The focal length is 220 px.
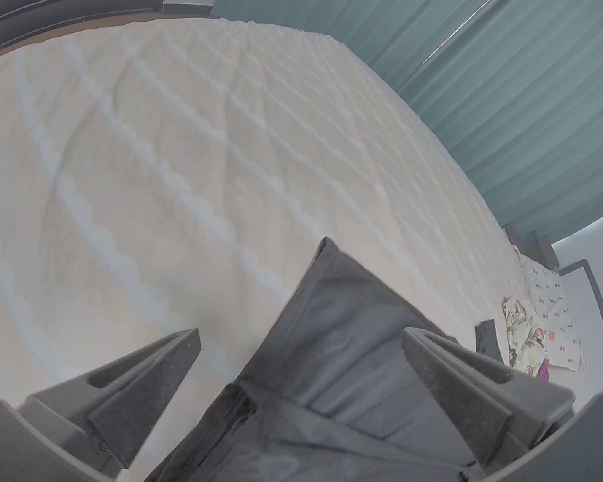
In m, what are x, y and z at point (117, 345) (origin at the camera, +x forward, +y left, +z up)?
(0.108, 0.119, -0.070)

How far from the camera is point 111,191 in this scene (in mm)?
139

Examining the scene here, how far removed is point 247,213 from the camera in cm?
19.9

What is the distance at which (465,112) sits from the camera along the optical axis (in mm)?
1010

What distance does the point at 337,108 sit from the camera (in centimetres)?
40.7

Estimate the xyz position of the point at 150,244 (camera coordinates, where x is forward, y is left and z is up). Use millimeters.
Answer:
(144, 113, -4)

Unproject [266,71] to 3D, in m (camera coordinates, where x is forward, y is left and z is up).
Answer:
(0.338, 0.066, 0.317)

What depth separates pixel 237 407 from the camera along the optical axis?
12.5cm

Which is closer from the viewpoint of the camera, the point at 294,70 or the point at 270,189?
the point at 270,189

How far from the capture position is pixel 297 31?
1.815 ft

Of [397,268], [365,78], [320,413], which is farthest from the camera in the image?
[365,78]

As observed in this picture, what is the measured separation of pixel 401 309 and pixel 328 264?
11.7cm

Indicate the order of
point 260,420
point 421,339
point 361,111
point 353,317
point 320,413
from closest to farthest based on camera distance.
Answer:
point 421,339 < point 260,420 < point 320,413 < point 353,317 < point 361,111

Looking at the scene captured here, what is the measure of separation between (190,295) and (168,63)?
0.320 meters

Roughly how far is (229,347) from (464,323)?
0.414m

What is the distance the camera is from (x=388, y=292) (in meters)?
0.250

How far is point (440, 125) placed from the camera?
1.140 meters

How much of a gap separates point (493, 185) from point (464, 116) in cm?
53.2

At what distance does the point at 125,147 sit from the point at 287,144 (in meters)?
0.191

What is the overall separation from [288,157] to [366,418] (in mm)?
297

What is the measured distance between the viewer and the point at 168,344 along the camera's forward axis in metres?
0.073

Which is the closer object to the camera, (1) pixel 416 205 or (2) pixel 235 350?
(2) pixel 235 350

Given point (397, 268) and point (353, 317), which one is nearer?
point (353, 317)
